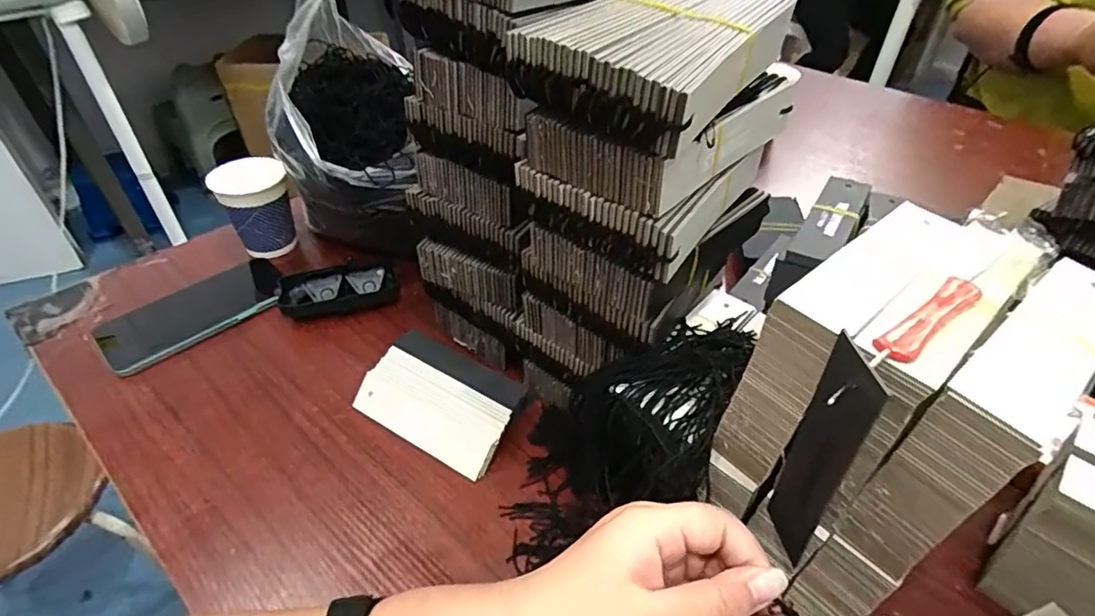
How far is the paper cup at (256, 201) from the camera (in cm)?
58.7
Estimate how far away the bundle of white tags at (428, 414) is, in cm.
44.2
